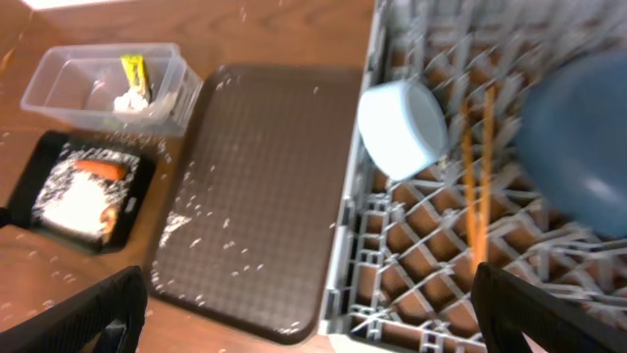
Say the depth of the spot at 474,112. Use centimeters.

42.5 centimeters

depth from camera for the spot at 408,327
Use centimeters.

36.5 centimeters

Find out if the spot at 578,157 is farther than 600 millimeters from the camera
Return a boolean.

False

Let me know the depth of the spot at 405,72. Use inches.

18.2 inches

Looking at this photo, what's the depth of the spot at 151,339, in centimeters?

46.6 centimeters

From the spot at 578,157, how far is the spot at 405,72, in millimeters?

243 millimeters

